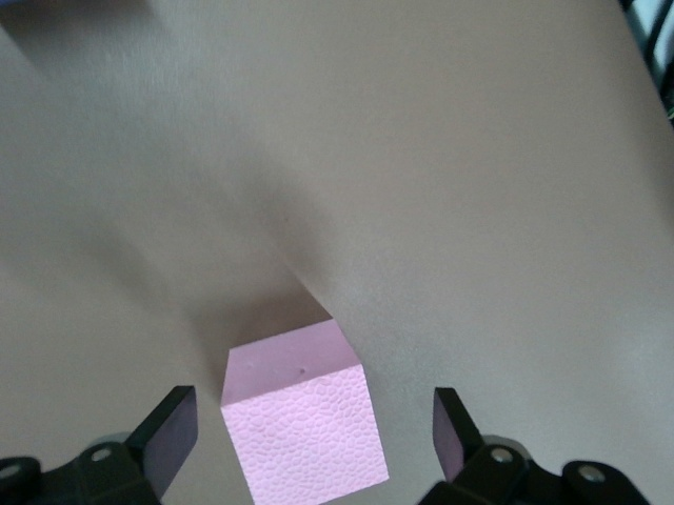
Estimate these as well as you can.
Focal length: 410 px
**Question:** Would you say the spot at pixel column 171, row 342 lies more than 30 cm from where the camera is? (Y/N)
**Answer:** N

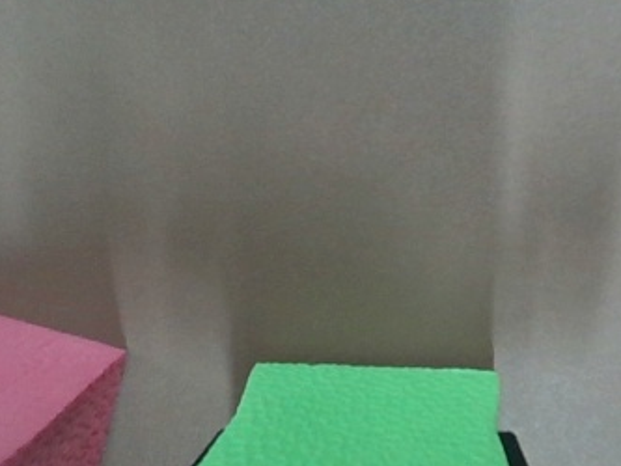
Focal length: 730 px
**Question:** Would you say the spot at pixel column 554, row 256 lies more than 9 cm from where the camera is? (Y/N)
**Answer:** Y

